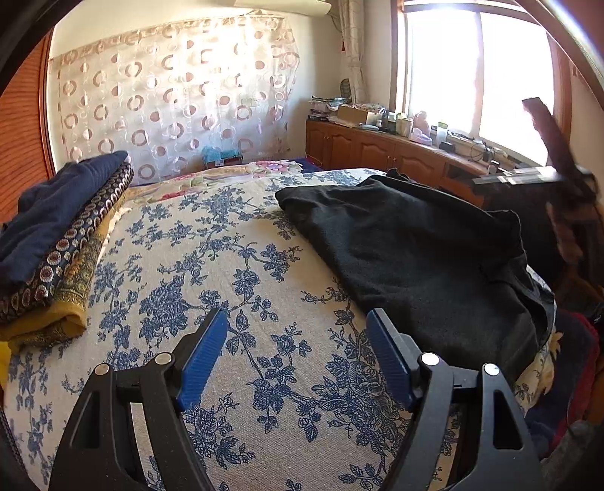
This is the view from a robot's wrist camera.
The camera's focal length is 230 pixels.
pixel <200, 93> range from camera (cm): 140
pixel <426, 95> distance from pixel <220, 187> (cm): 179
pixel <131, 193> depth (cm): 100
pixel <341, 338> / pixel <131, 193> distance (cm): 131
